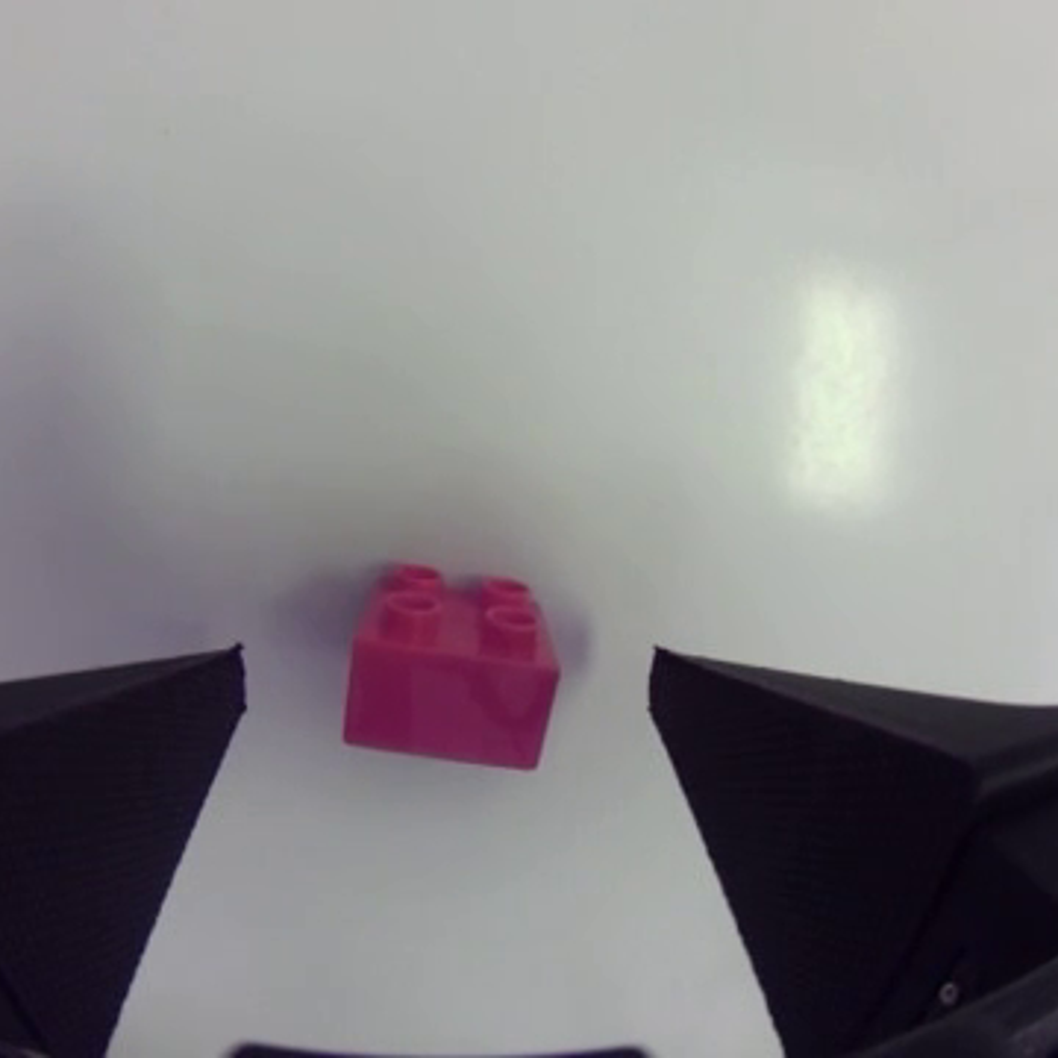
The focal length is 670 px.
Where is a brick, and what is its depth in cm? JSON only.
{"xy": [462, 665], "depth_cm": 9.2}
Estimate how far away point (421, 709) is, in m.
0.09
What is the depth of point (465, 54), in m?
0.11
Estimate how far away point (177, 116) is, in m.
0.11
